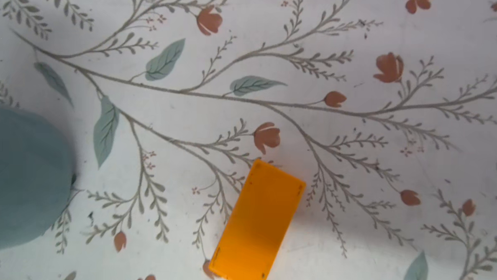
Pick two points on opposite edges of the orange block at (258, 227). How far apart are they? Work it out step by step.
Real size ≈ 2.8 cm
Opposite edges: (230, 215), (283, 238)
Size in the image = sqrt((283 - 230)^2 + (238 - 215)^2) = 58 px
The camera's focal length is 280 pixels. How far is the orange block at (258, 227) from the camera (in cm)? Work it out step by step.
Distance from the camera = focal length * real size / size in the image = 280 * 2.8 / 58 = 13.5 cm
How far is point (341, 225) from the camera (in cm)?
14.8
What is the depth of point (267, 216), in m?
0.139
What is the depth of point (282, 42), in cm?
16.0
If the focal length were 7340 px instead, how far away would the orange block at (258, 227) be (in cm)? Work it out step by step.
Distance from the camera = focal length * real size / size in the image = 7340 * 2.8 / 58 = 354.3 cm
